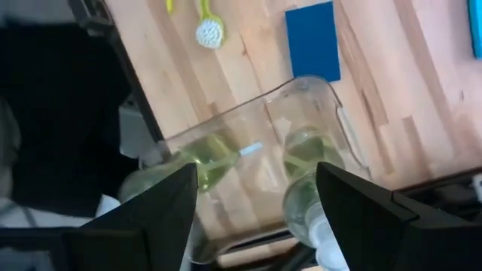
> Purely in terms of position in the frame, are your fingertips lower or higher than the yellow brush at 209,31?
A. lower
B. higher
A. lower
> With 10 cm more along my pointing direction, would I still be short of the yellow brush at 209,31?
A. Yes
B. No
A. Yes
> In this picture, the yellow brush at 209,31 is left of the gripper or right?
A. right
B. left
B. left
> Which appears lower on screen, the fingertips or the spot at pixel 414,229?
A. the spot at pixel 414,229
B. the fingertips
A. the spot at pixel 414,229
